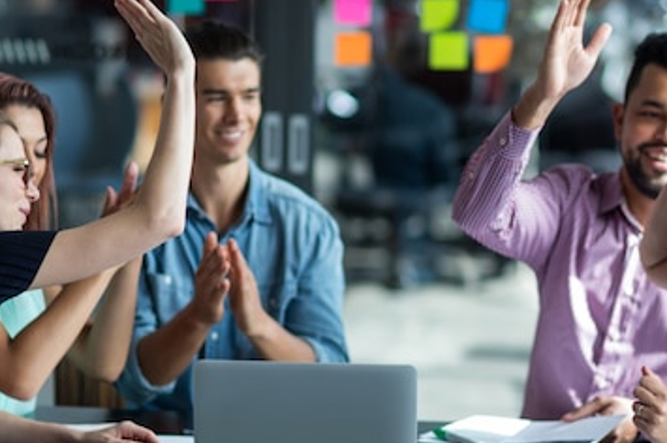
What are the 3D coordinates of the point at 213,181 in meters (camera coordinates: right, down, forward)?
(-0.24, -0.08, 3.15)

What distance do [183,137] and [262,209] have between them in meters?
0.99

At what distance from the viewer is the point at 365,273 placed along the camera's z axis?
5.65m

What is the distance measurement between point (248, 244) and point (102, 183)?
1531mm

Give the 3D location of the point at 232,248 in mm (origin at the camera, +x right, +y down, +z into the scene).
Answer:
(-175, 47, 2707)

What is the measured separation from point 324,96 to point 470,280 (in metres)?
1.35

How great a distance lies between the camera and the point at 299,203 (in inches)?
126

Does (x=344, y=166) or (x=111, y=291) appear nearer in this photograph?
(x=111, y=291)

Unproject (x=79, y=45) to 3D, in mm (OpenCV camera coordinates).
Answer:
(-730, -506, 4535)

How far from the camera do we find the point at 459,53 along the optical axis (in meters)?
4.51

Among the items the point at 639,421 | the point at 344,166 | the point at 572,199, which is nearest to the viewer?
the point at 639,421

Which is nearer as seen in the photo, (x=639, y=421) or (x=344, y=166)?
(x=639, y=421)

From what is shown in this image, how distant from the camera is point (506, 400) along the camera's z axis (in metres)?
5.15

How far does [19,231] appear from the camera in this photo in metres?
2.18

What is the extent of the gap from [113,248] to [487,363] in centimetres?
334

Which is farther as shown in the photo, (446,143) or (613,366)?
(446,143)

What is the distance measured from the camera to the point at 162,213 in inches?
85.6

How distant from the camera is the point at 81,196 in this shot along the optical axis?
4.58m

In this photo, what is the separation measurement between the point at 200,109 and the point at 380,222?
7.93 feet

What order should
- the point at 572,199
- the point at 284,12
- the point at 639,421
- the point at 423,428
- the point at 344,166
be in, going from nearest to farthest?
the point at 639,421 → the point at 423,428 → the point at 572,199 → the point at 284,12 → the point at 344,166

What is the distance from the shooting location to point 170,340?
2.86 meters

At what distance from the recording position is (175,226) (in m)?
2.20

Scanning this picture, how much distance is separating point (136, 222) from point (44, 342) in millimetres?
432
